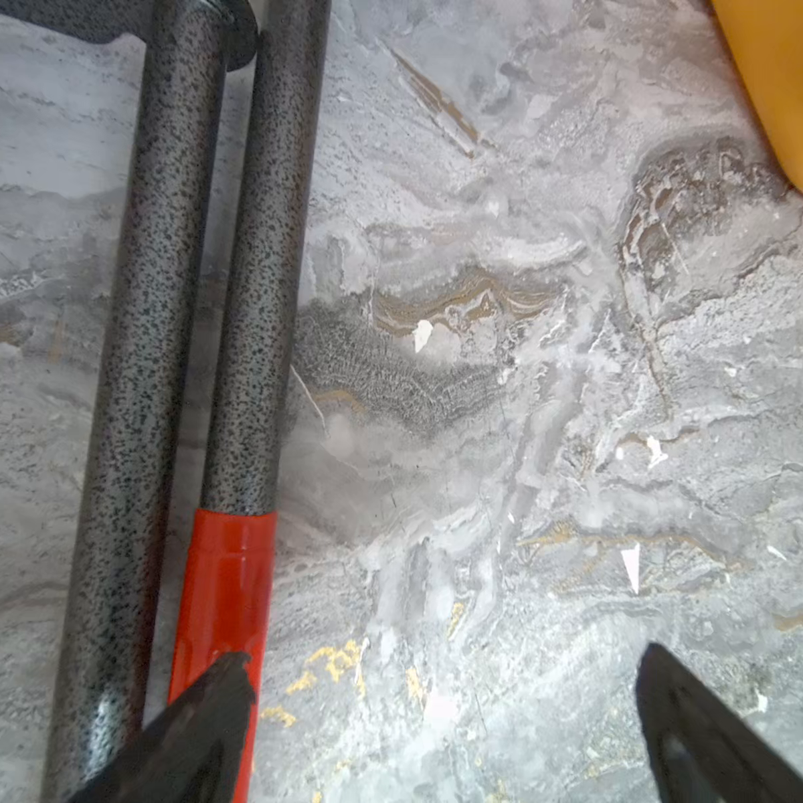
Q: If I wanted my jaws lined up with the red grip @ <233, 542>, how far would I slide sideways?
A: left: 0.063 m
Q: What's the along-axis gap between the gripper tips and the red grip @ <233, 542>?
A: 0.041 m
